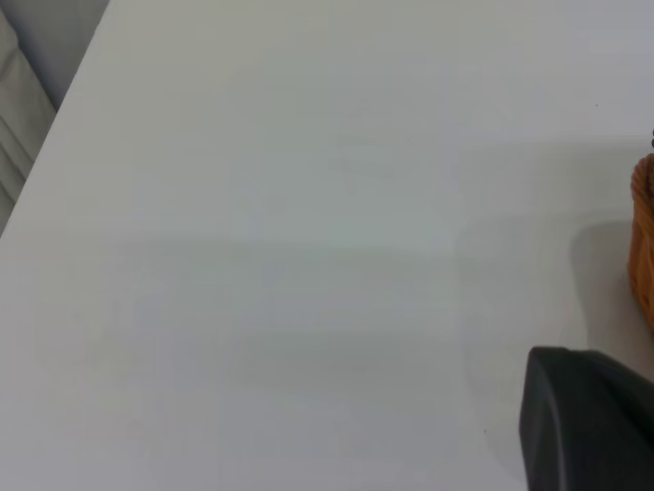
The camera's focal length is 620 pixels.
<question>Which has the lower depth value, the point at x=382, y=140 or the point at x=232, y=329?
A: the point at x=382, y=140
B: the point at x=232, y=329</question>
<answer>B</answer>
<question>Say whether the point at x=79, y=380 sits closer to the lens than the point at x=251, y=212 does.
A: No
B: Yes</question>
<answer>B</answer>
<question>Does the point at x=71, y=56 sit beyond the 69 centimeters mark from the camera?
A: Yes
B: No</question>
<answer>A</answer>
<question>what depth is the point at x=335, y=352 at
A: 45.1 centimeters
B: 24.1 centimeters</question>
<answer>A</answer>
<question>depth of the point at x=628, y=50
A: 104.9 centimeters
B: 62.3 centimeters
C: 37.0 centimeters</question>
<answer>B</answer>
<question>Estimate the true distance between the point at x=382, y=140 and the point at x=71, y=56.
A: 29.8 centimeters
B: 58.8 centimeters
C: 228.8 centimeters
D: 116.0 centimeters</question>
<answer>B</answer>
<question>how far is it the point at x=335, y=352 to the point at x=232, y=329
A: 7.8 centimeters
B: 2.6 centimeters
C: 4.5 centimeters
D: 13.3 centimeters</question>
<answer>A</answer>
